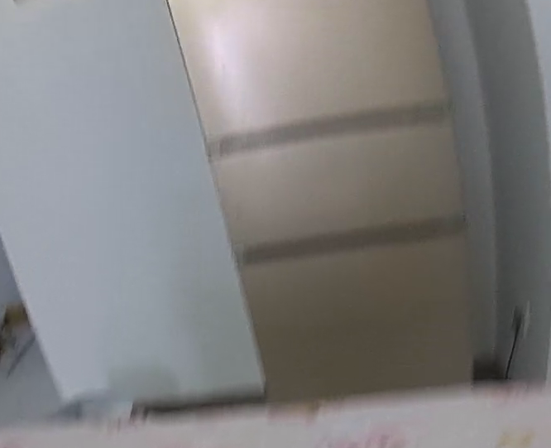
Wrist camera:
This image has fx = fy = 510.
What's the z-distance of point column 99, row 390 from the camera? Use cm.

That's 181 centimetres.

Answer this for the image: point column 469, row 332 closer to the camera than point column 22, row 278?

yes

Which is at a greater distance from the camera, point column 141, row 389 or point column 22, row 65?

Point column 141, row 389 is further.

Depth estimate for point column 550, row 35, please. Use cm.

Looks like 100 centimetres.

